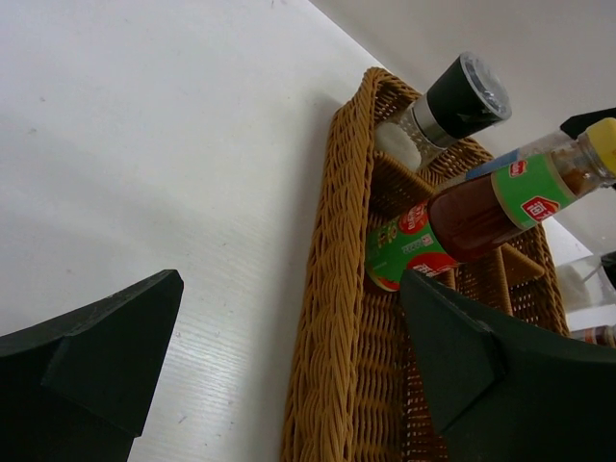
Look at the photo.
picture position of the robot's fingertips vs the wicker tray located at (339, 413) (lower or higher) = higher
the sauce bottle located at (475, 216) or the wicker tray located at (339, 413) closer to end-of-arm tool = the wicker tray
